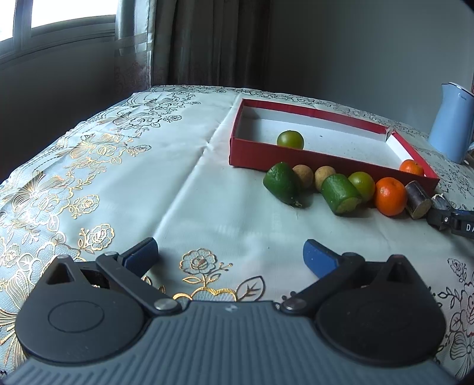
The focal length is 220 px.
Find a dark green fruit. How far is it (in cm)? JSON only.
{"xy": [282, 182], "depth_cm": 19.6}
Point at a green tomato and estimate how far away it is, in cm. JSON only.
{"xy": [292, 139], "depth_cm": 25.3}
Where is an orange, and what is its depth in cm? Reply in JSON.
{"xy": [390, 193], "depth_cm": 18.4}
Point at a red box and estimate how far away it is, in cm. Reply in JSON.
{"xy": [349, 144], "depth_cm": 33.2}
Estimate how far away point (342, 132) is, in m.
0.373
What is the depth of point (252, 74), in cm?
117.2
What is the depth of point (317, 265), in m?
0.118
